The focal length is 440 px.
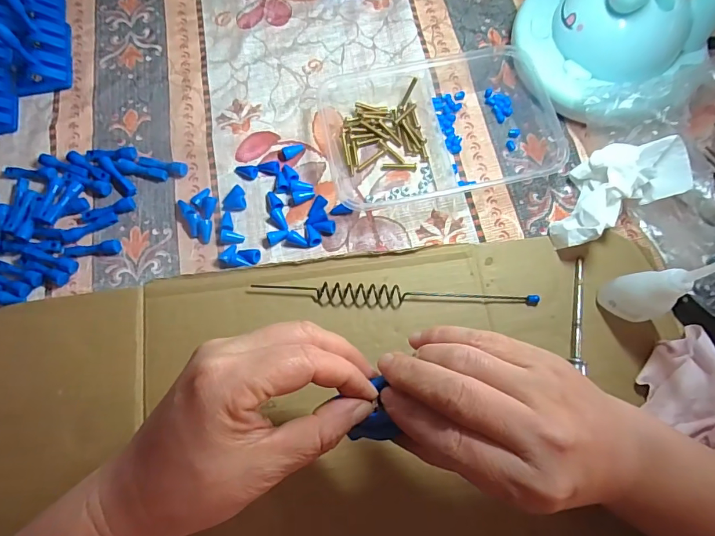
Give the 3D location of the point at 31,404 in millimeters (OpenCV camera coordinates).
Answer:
(-210, 88, 285)

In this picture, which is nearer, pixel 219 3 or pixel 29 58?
pixel 29 58

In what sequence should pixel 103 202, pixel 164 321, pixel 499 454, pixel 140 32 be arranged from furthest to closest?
pixel 140 32, pixel 103 202, pixel 164 321, pixel 499 454

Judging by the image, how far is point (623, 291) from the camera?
273mm

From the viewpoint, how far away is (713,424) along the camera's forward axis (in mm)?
260

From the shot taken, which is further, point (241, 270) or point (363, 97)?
point (363, 97)

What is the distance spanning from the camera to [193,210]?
326 mm

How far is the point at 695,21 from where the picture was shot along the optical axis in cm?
31.5

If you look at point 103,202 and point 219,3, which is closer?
point 103,202

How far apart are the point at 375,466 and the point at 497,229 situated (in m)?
0.18

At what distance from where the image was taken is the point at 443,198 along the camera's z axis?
1.084ft

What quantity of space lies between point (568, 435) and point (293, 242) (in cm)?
21.5

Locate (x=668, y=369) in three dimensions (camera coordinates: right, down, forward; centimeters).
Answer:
(20.1, 6.6, 27.8)

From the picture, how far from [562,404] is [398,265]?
15.1cm

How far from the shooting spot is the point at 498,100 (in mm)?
352

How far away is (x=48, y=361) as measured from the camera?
0.966 ft

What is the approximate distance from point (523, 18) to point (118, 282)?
0.37 m

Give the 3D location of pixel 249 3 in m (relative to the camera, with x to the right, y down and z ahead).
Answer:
(-0.099, -0.242, 0.402)

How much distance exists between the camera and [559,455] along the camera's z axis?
0.17 m

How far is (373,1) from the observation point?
1.310 feet

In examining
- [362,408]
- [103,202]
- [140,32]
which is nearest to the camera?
[362,408]

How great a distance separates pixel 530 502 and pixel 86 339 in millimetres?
285

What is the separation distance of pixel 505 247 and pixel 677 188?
0.12 m
